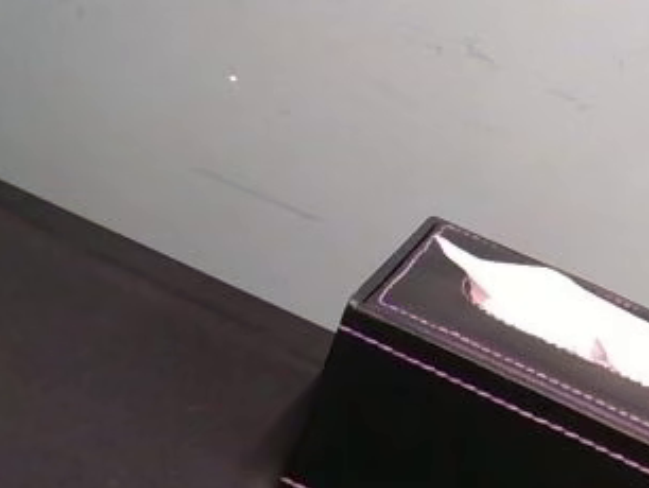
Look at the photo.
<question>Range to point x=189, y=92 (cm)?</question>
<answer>75.2</answer>
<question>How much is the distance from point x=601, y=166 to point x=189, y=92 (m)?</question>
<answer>0.356</answer>
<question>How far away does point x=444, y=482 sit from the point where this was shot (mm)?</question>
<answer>303</answer>
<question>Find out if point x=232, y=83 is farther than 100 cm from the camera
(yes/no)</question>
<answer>No.</answer>
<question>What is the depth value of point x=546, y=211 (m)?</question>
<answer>0.672</answer>
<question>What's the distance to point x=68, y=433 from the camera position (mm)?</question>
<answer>332</answer>
